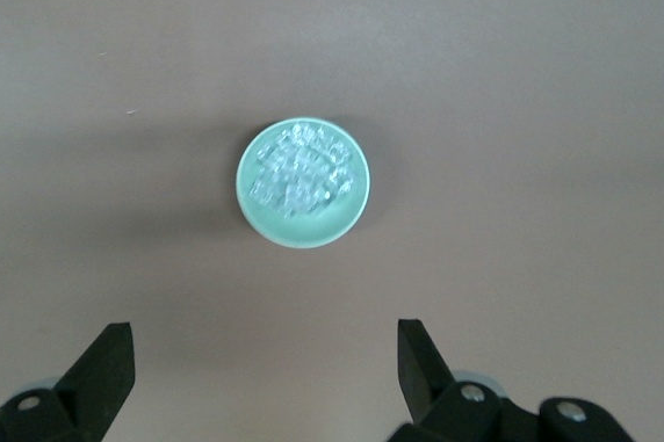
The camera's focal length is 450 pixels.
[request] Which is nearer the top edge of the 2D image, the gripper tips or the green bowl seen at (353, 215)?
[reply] the green bowl seen at (353, 215)
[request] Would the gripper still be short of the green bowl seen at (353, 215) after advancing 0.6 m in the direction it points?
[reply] no
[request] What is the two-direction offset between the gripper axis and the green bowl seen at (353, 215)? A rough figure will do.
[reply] right by 3 in, then down by 1 in
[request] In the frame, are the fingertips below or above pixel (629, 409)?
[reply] above
